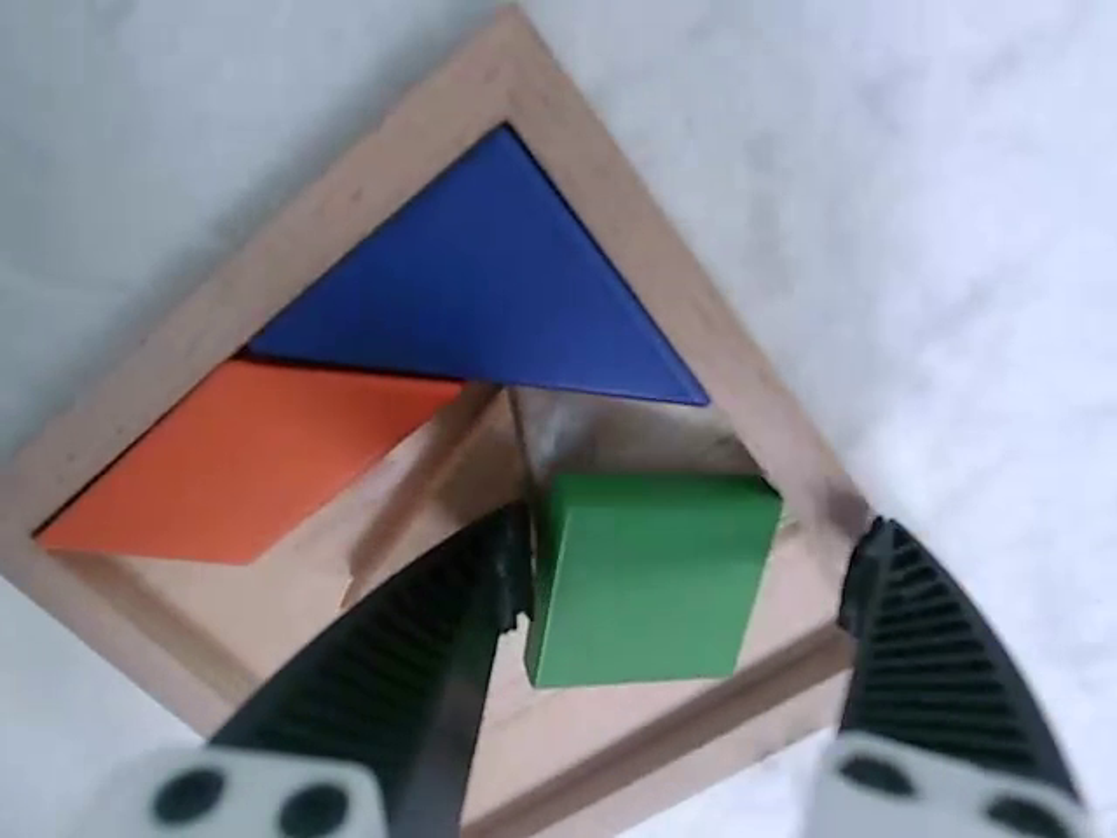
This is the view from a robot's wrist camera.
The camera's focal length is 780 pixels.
gripper aperture needed for the green square at 650,578?
Answer: 36 mm
Need depth of the wood-coloured triangle at 458,480 from the camera.
Answer: 128 mm
